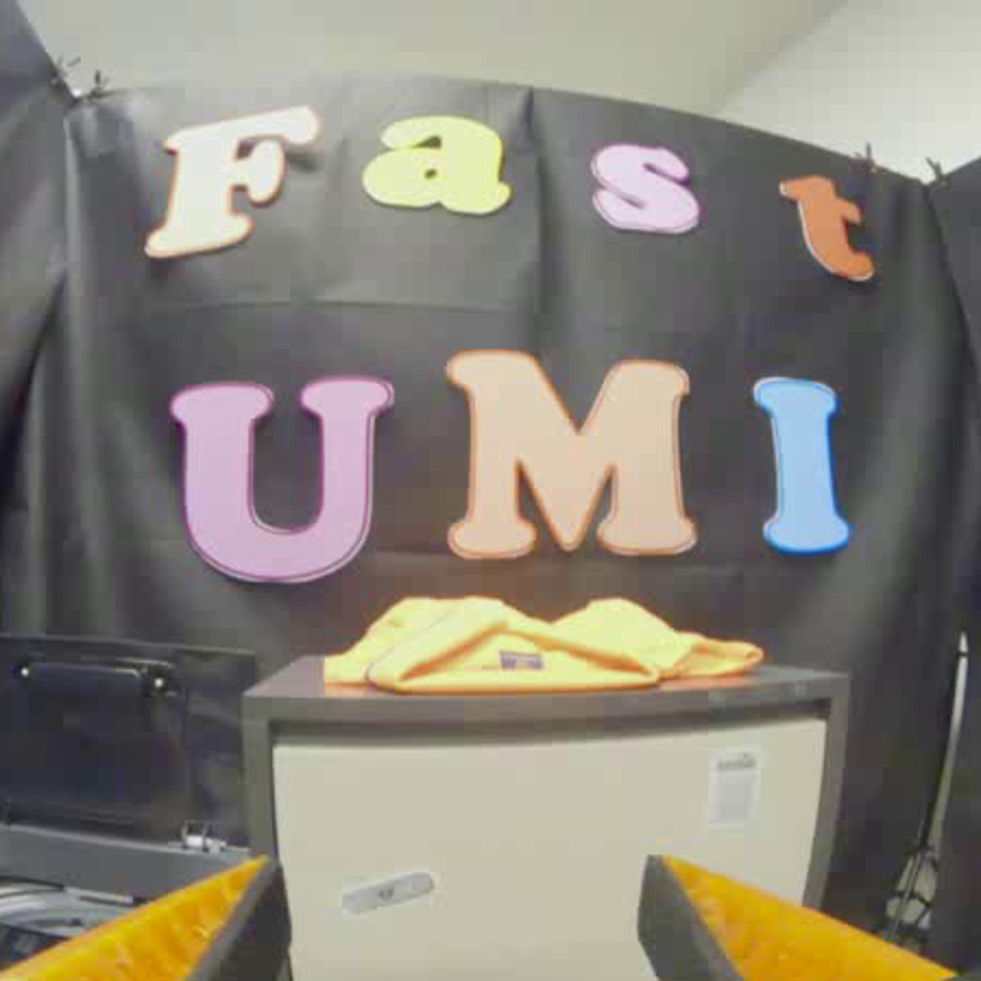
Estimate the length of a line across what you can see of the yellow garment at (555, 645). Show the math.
Real size ≈ 27.6 cm
Endpoints: (354, 645), (755, 645)
Size in pixels = 755 - 354 = 401 px
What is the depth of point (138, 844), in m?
0.602
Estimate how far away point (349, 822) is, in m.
0.364
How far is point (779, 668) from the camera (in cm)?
47.0
